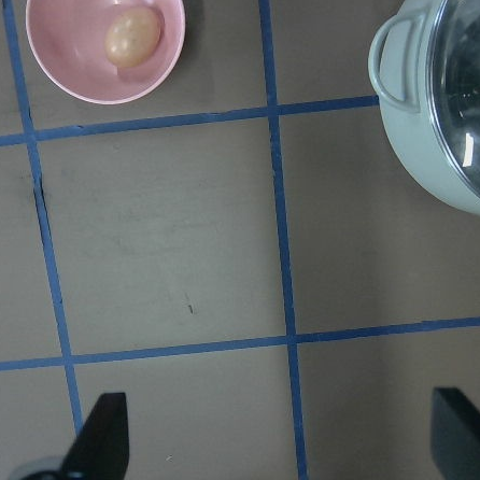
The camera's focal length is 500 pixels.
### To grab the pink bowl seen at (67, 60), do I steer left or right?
left

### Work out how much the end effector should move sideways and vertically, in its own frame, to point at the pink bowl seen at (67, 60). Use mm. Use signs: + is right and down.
-165, -173

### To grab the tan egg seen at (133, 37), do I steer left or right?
left

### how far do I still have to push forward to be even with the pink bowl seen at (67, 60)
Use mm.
307

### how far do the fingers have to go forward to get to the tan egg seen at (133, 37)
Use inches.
11.6

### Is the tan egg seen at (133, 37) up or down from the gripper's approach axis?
up

